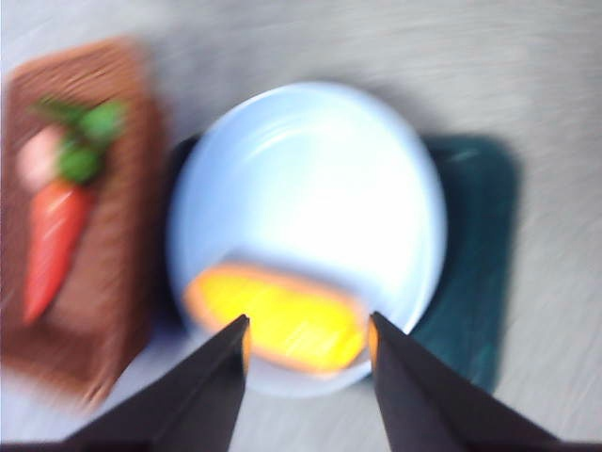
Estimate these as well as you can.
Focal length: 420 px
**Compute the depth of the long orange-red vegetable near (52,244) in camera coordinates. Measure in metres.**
0.378 metres

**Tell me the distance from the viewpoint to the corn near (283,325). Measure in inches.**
9.8 inches

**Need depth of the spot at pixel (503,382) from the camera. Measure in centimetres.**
23.5 centimetres

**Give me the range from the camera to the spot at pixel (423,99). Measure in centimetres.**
26.9 centimetres

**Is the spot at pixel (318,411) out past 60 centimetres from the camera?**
No

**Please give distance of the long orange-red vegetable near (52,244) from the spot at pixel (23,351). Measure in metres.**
0.103 metres

